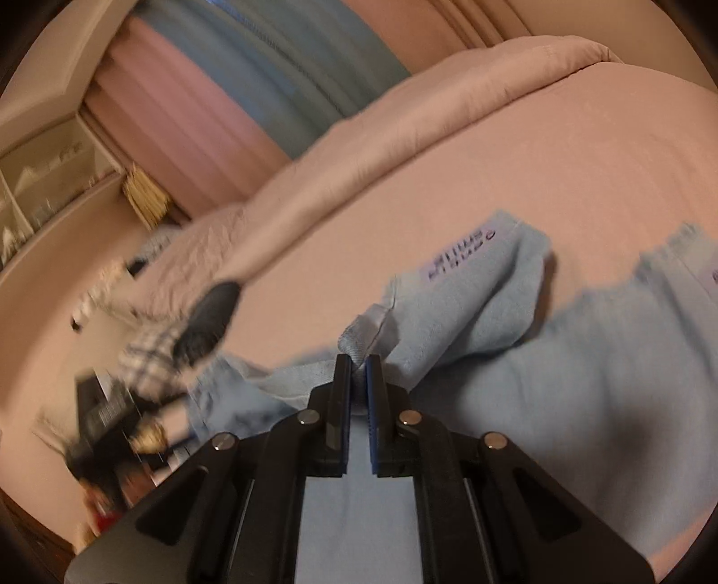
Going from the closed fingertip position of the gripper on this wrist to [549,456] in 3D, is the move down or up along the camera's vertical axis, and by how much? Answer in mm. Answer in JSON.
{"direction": "down", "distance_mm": 45}

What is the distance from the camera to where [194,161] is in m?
1.289

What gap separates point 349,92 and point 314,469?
54.82 inches

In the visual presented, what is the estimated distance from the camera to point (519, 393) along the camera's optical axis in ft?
0.391

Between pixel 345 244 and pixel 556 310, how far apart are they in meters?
0.370

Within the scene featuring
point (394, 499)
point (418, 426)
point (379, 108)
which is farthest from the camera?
point (379, 108)

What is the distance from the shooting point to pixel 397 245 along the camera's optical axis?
1.145 feet

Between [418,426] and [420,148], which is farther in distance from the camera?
[420,148]

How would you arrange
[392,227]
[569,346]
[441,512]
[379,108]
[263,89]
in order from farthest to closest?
1. [263,89]
2. [379,108]
3. [392,227]
4. [569,346]
5. [441,512]

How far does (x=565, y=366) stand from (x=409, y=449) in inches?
4.18

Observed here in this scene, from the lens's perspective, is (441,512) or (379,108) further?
(379,108)

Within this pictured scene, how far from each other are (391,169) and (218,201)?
133.9 centimetres

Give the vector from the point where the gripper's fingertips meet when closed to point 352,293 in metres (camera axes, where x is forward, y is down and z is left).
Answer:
(0.217, -0.036, 0.011)

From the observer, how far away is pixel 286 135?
1218 millimetres

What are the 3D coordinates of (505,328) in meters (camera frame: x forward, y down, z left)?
(0.136, 0.019, -0.080)

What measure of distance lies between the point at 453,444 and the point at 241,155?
5.319 feet

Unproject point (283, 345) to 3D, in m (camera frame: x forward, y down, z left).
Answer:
(0.381, 0.075, 0.111)

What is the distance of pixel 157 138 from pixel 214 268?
3.570 ft

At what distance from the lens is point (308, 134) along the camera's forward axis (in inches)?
47.47

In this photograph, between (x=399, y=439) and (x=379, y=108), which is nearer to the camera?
(x=399, y=439)

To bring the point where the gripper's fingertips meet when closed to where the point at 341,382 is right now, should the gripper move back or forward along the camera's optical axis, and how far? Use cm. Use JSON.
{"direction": "back", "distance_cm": 3.5}

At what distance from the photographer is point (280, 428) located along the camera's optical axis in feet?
0.221

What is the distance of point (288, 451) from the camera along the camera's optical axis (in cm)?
5.8

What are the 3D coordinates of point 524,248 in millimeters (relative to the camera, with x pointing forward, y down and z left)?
(157, -30, -108)

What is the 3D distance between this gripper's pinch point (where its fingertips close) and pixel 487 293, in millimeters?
83

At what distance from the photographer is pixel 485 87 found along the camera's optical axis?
1.352 feet

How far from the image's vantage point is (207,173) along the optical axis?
1346 millimetres
